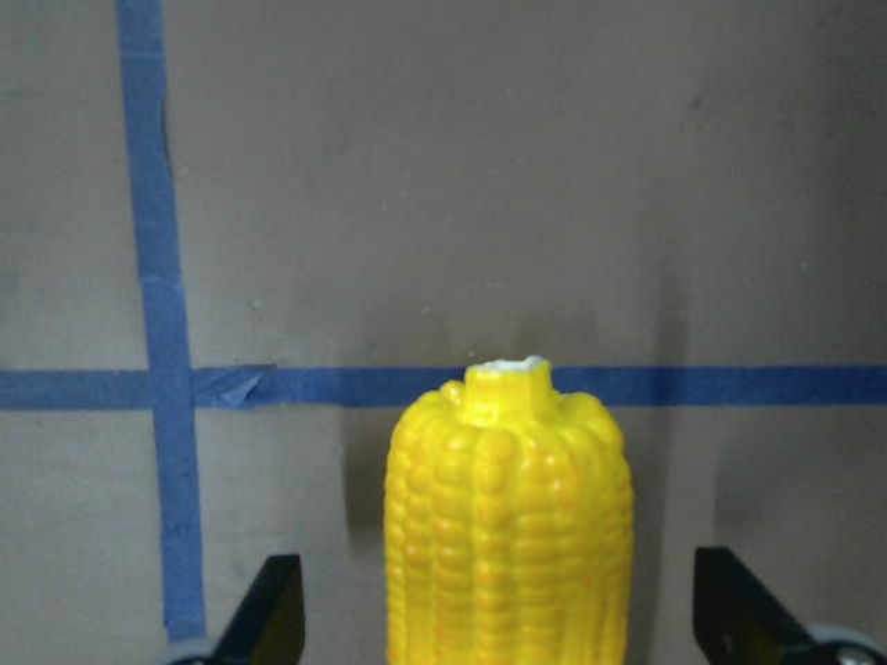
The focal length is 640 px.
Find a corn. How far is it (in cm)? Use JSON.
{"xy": [509, 527], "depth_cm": 11.6}
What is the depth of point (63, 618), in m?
0.166
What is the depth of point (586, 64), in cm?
14.3
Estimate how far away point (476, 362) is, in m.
0.155
